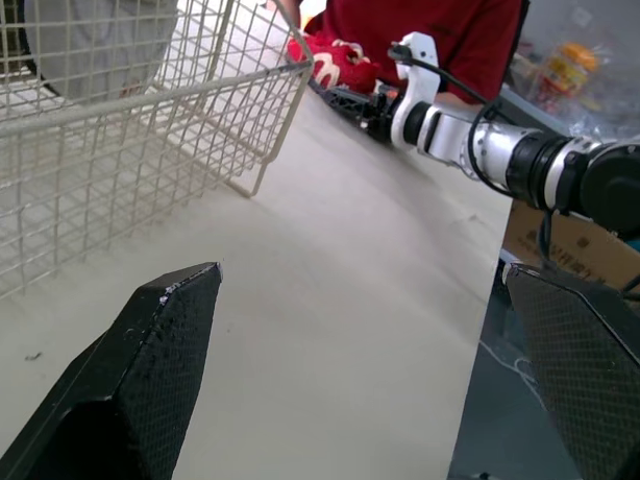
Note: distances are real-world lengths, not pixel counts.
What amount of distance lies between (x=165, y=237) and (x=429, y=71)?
0.346 m

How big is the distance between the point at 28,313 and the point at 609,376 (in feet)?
0.699

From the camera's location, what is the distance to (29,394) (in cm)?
15.9

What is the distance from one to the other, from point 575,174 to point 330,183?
20.2 cm

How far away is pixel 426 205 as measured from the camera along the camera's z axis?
432 mm

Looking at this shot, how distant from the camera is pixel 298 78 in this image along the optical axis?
26.2 cm

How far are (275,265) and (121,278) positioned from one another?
3.71 inches

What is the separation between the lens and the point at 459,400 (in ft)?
0.827

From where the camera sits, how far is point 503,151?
1.226 ft

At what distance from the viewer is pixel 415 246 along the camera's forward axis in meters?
0.362

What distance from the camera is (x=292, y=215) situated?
1.047 feet

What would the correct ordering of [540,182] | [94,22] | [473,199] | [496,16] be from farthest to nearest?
1. [496,16]
2. [473,199]
3. [540,182]
4. [94,22]

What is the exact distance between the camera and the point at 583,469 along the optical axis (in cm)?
7.0

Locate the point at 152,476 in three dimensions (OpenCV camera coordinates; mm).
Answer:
(-27, 38, 65)

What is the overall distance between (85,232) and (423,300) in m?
0.231

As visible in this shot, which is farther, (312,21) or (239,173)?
(312,21)

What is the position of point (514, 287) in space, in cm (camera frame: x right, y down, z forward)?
(4.7, 1.1, 9.8)

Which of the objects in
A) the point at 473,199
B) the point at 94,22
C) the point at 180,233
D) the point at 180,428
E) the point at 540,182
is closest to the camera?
the point at 180,428

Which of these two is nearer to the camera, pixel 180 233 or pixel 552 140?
pixel 180 233

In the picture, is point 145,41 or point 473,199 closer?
point 145,41

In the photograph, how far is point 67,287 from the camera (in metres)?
0.198

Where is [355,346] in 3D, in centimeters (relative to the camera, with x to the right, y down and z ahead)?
(2.2, 6.5, 24.8)

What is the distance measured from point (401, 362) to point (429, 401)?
2.8cm
